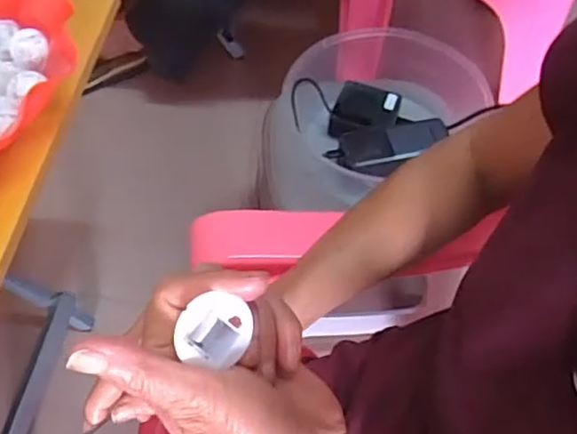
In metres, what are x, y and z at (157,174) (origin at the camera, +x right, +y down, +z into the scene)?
(-0.245, -0.079, 1.143)

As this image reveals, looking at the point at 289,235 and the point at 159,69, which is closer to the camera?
the point at 289,235

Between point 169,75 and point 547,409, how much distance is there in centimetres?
112.3

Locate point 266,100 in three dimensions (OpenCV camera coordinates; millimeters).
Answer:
(-44, -239, 1251)

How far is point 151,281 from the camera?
41.82 inches

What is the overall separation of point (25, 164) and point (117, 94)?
2.434 ft

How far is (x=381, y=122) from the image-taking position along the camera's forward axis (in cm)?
79.0

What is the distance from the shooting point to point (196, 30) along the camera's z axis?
127.3 centimetres

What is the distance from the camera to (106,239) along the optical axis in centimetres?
107.2

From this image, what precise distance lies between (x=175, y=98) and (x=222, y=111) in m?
0.111

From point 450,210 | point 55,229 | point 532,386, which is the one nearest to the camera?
point 532,386

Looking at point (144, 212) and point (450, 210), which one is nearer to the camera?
point (450, 210)

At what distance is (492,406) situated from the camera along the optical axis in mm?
290

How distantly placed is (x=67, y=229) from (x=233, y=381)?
0.890 meters

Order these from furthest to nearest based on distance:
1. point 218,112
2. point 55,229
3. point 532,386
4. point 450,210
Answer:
point 218,112 > point 55,229 > point 450,210 > point 532,386

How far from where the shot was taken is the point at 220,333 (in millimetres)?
249

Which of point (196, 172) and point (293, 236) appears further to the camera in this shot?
point (196, 172)

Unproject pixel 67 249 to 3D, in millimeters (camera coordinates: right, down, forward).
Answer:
(-377, 55, 1042)

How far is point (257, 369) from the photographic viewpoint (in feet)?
0.852

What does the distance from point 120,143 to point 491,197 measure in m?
0.846

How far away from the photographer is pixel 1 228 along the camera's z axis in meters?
0.472

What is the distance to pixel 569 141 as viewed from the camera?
1.047 ft

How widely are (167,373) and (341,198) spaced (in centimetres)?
52.4
